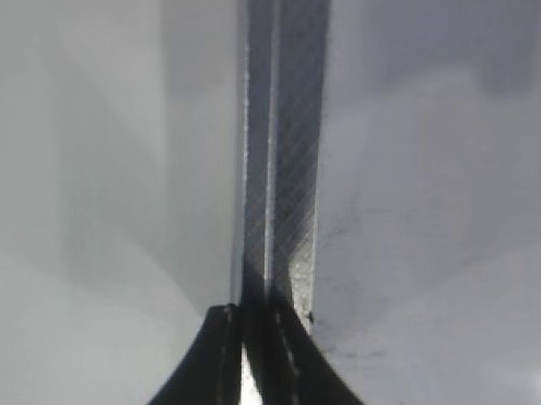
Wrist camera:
**Say the depth of the spot at pixel (338, 81).**
106 millimeters

**I'm wondering how far the spot at pixel (538, 223) is from the spot at pixel (71, 203).**
102 millimeters

**is the spot at pixel (538, 223) further away than 300 millimeters from cam
(Y/N)**
N

**What's the distance between the spot at pixel (338, 81) and the spot at pixel (528, 103)?**
41 millimeters

**Could you estimate how far the spot at pixel (444, 60) is from the camera?**
110 millimeters

**Distance of the spot at pixel (56, 78) from the lens?**
104 millimeters

